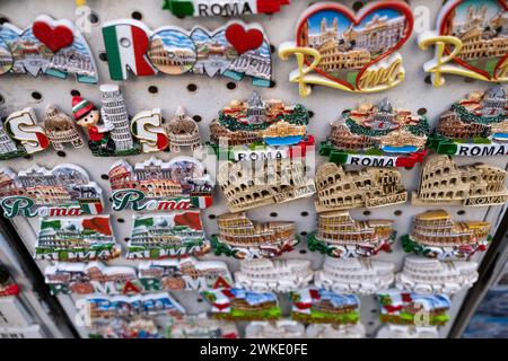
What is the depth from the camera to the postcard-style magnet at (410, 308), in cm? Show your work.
Opposite edges: (378, 305), (449, 312)
Actual span across the line of sight ≈ 7.8 cm
Apparent span = √((449 − 378)² + (312 − 305)²) = 71 px
Focal length ≈ 340 px
Distance = focal length × actual span ÷ apparent span = 340 × 7.8 ÷ 71 = 37.4 cm
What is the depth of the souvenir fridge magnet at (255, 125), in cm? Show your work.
Opposite edges: (209, 126), (314, 114)
Actual span across the line of sight ≈ 7.9 cm
Apparent span = √((314 − 209)² + (126 − 114)²) = 106 px
Distance = focal length × actual span ÷ apparent span = 340 × 7.9 ÷ 106 = 25.3 cm
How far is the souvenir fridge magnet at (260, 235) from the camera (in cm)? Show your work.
Opposite edges: (210, 236), (298, 236)
Actual span across the line of sight ≈ 8.2 cm
Apparent span = 298 − 210 = 88 px
Distance = focal length × actual span ÷ apparent span = 340 × 8.2 ÷ 88 = 31.7 cm
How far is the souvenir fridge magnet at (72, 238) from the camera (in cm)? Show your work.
Opposite edges: (34, 248), (120, 245)
Actual span across the line of sight ≈ 8.2 cm
Apparent span = √((120 − 34)² + (248 − 245)²) = 86 px
Distance = focal length × actual span ÷ apparent span = 340 × 8.2 ÷ 86 = 32.4 cm
